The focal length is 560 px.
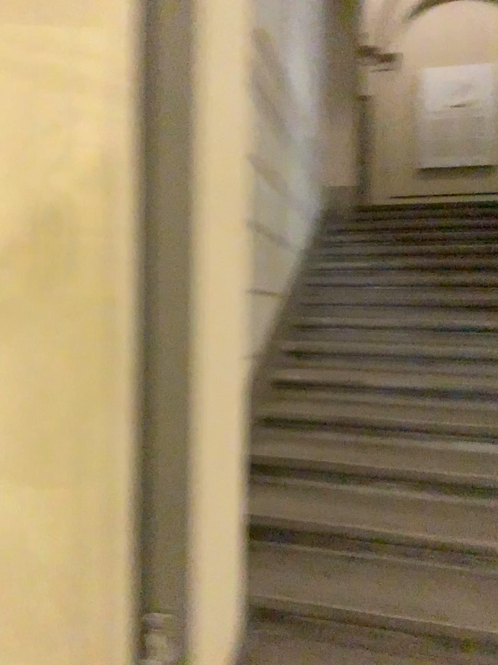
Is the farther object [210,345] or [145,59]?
[210,345]

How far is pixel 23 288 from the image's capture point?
2.40 ft

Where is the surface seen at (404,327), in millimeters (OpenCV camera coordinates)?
(949, -20, 3414)

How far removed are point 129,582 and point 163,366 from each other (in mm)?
481

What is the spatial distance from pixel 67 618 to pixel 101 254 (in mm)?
710

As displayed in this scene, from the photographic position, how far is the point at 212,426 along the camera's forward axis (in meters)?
1.32

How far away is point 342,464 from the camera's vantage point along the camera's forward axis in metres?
2.38

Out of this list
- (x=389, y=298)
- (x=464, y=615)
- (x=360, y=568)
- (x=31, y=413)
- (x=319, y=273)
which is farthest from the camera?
(x=319, y=273)

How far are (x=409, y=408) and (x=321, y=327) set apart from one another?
0.97 meters

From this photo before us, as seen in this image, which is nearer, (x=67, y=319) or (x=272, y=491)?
(x=67, y=319)

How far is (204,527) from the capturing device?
1356mm

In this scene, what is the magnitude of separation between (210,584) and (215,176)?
3.22 feet

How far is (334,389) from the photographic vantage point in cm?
288

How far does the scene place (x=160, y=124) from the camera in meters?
0.74

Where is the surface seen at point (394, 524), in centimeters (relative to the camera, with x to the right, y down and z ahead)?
(54, 72, 208)

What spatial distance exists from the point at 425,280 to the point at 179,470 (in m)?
3.59

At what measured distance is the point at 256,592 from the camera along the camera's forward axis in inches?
72.3

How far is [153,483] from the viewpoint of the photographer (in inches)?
31.1

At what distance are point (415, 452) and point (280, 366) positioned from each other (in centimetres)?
94

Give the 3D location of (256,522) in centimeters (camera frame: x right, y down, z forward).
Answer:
(3, 75, 217)

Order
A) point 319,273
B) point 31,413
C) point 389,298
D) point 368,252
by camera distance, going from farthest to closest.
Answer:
point 368,252, point 319,273, point 389,298, point 31,413

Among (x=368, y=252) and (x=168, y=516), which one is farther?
(x=368, y=252)

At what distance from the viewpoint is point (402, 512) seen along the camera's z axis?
7.02ft
